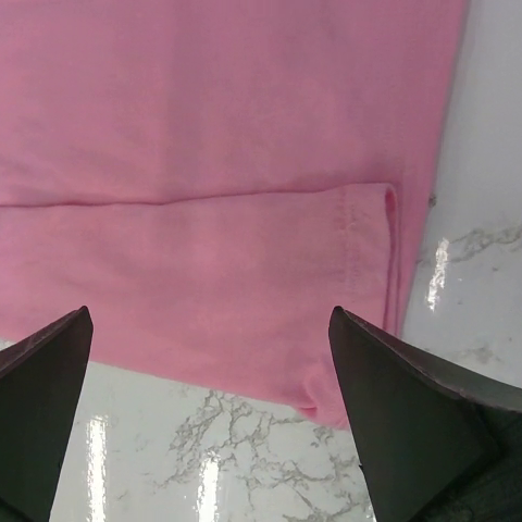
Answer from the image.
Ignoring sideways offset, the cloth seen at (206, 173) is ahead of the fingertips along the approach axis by 10.8 cm.
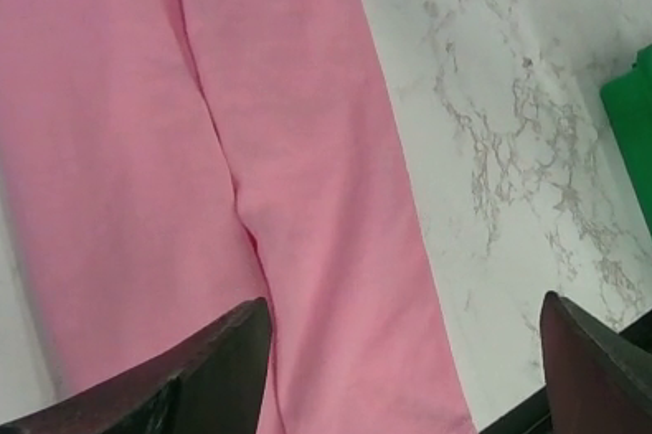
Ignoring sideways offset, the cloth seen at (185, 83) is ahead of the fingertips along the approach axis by 20.1 cm.
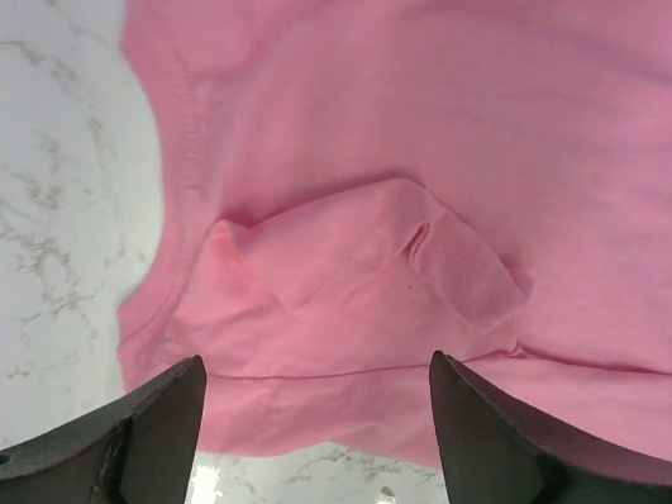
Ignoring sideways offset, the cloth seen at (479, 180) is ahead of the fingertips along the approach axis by 13.8 cm.
